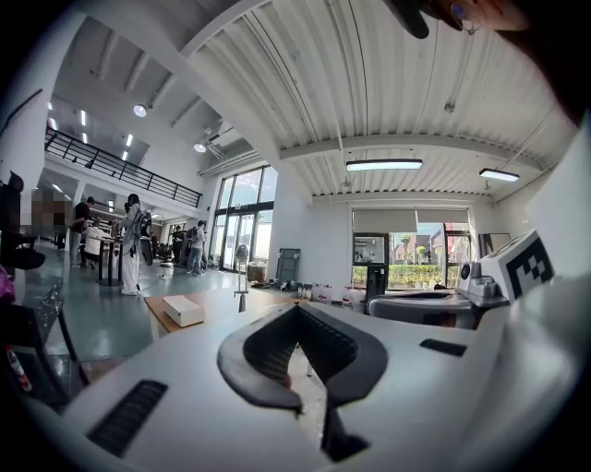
Query: Find the distance between point (342, 246) and the camera. Use meters.
Result: The camera is 3.60m from point (342, 246).
Query: Estimate depth: point (383, 220). Use meters.
Result: It's about 3.50m away.
Query: When you look at this photo, can you tell me which of the two, point (317, 201) or point (181, 211), is positioned farther away from the camera that took it?
Result: Point (181, 211) is the more distant one.
